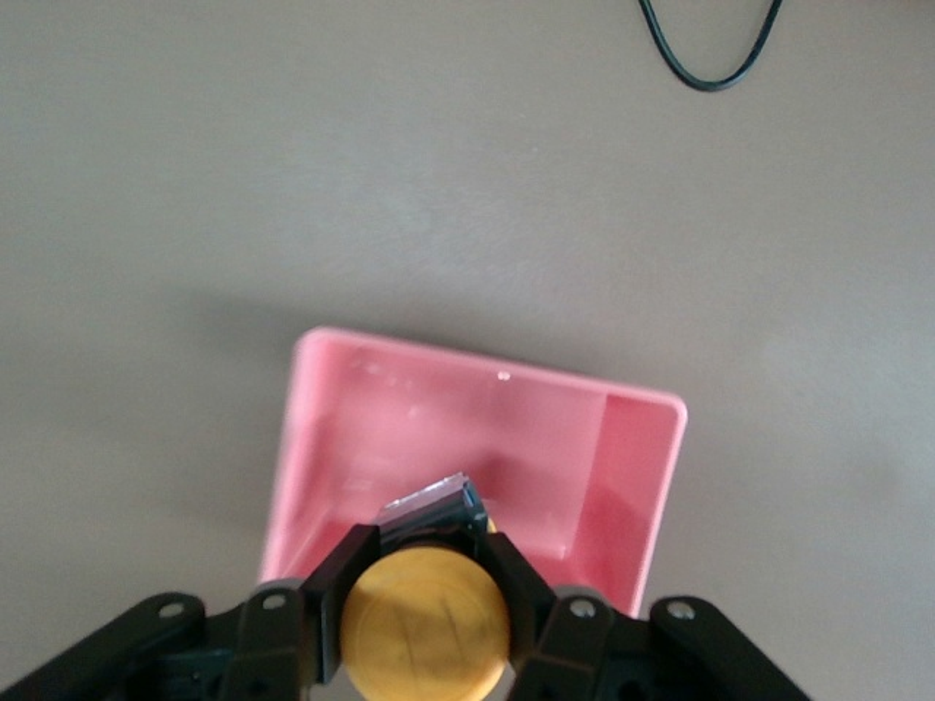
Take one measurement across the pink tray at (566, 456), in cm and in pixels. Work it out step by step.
True size ≈ 14.7 cm
Edges: (281, 452), (661, 510)
Apparent size = √((661 - 281)² + (510 - 452)²) = 384 px
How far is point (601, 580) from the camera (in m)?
0.26
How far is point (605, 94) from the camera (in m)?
0.26
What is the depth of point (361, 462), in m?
0.28
